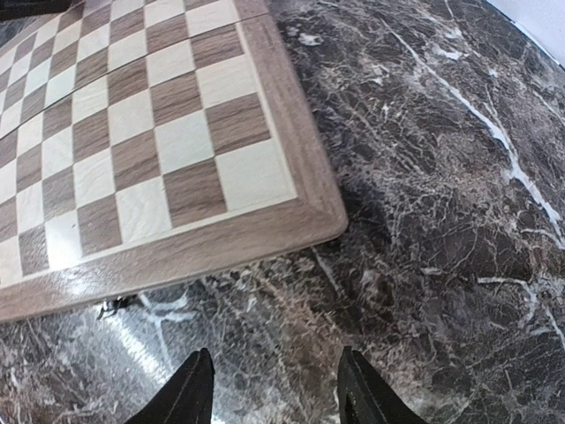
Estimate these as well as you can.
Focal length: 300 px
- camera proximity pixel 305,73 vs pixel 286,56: pixel 286,56
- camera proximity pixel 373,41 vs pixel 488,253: pixel 488,253
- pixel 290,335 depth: 15.6 cm
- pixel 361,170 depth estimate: 16.9 cm
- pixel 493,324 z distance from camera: 14.4 cm
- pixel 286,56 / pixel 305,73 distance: 2.8 cm
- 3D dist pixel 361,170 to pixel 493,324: 12.8 cm
